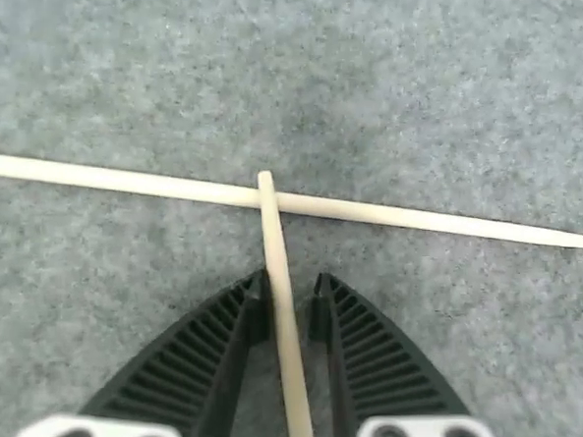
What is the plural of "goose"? The plural of "goose" is "geese".
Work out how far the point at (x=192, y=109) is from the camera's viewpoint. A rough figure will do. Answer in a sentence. Along the camera's viewing axis, the point at (x=192, y=109) is 14 cm out.
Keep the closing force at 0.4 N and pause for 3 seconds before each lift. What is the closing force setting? The closing force is set to 0.4 N.
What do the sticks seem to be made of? Wood or bamboo
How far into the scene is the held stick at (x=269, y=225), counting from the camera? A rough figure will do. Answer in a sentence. Seen from the camera, the held stick at (x=269, y=225) lies at a depth of 13 cm.
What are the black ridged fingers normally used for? They are normally used to grip and hold objects.
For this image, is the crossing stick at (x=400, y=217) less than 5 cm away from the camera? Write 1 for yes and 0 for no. 0
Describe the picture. Two thin pale sticks cross on a speckled grey surface, with black ridged gripper fingers on either side of one of them.
